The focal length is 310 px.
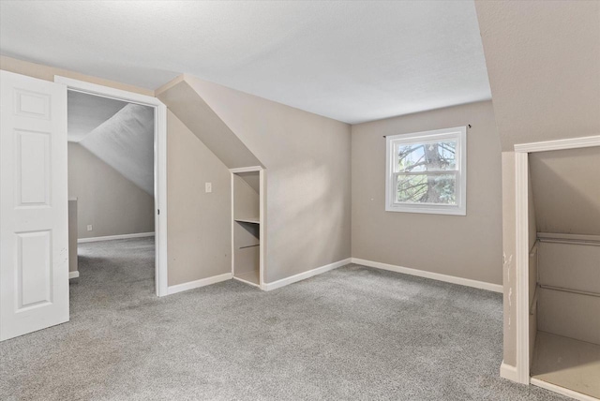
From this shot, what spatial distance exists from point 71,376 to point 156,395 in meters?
0.62

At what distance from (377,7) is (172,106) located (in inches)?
90.5

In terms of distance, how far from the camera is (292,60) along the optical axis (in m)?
2.45

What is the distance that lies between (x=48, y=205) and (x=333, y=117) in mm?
3296

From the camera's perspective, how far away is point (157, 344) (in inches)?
89.1

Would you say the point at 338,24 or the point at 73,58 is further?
the point at 73,58

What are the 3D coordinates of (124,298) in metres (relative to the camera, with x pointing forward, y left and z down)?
(3.24, 1.83, 1.02)

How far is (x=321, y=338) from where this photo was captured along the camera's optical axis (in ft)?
7.72

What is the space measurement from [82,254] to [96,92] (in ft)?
12.5

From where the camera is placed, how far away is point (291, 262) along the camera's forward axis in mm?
3807

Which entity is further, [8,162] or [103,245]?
[103,245]

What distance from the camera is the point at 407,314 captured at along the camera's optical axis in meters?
2.80

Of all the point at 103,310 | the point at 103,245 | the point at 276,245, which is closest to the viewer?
the point at 103,310

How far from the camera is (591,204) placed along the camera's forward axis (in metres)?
1.92

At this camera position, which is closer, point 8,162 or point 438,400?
point 438,400

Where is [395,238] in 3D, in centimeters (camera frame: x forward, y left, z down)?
(428, -131, 52)

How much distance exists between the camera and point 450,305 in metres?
3.01

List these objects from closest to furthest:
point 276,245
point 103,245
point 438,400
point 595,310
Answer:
1. point 438,400
2. point 595,310
3. point 276,245
4. point 103,245

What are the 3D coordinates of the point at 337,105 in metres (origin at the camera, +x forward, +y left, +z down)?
(3.68, -0.45, -1.13)

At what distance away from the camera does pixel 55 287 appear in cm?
255

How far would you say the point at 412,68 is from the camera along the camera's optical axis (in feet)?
8.52

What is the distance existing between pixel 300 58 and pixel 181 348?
7.64 feet

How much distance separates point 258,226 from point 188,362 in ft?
7.68
